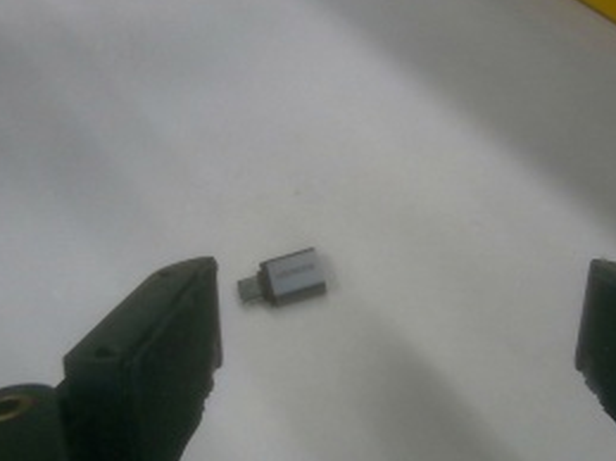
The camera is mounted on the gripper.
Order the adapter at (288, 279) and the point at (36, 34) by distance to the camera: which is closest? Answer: adapter at (288, 279)
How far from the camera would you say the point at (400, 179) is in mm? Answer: 182
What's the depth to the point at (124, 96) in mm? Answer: 214
